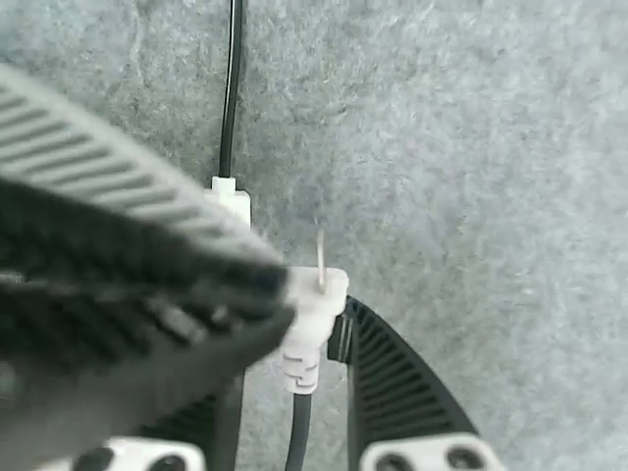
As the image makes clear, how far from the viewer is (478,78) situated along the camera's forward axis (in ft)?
0.78

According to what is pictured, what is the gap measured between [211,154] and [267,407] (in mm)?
158

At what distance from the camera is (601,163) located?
267mm

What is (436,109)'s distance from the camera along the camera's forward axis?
0.24m

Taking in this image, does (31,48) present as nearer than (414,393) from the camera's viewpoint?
No

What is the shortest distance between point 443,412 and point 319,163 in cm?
17.0

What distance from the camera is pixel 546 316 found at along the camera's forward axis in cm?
29.5

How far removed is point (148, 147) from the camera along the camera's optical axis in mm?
218

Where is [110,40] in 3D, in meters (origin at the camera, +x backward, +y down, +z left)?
(-0.202, -0.089, 0.097)

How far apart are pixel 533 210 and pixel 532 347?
0.321ft

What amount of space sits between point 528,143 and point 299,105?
13.4 centimetres

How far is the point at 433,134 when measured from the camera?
0.796 feet

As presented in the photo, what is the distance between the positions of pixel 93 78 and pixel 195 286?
0.18m

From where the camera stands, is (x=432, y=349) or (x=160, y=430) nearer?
(x=160, y=430)

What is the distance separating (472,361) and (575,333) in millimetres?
76

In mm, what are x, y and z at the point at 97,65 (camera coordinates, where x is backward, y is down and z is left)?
(-204, -78, 104)

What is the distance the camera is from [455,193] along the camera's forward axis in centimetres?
25.6

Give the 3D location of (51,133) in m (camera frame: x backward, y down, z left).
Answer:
(-0.069, -0.016, 0.042)

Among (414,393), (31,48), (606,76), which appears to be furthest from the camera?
(606,76)

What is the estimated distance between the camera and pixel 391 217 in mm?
253

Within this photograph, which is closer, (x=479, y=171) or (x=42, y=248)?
(x=42, y=248)

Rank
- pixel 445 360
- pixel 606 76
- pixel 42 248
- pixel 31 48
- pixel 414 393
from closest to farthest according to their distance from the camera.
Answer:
pixel 42 248 < pixel 414 393 < pixel 31 48 < pixel 606 76 < pixel 445 360

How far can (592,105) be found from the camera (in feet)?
0.84
